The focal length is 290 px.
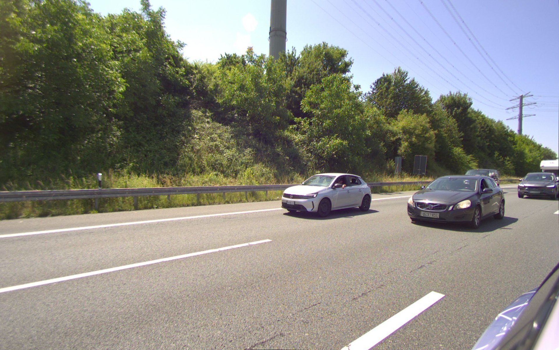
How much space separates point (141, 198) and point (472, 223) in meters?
11.6

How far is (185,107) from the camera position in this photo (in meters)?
22.8

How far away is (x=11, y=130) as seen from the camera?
14.0 metres

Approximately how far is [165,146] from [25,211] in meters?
8.79

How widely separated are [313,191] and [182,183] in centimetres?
793

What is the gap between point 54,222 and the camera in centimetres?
823

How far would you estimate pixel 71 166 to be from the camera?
44.0ft

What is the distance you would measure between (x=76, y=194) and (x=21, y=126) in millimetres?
7697

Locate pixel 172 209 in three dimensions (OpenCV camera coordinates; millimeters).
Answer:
(-4023, 1402, 11221)

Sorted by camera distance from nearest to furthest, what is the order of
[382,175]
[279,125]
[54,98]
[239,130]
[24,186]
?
1. [24,186]
2. [54,98]
3. [239,130]
4. [279,125]
5. [382,175]

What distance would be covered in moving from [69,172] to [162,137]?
615 centimetres

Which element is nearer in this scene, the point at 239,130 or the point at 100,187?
the point at 100,187

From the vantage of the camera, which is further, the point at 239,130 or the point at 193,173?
the point at 239,130

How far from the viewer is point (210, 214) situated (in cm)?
978

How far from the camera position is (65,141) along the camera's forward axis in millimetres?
14965

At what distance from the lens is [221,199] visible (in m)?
13.9

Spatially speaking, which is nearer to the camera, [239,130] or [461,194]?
[461,194]

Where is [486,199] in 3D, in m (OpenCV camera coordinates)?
(6.14, 0.78, 8.43)

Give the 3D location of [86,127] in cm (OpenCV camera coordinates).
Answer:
(-1055, -236, 1610)

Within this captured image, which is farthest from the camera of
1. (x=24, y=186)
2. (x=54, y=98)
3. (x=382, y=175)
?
(x=382, y=175)

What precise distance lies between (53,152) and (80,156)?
1087mm

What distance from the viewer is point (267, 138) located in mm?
23650

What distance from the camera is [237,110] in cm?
2409
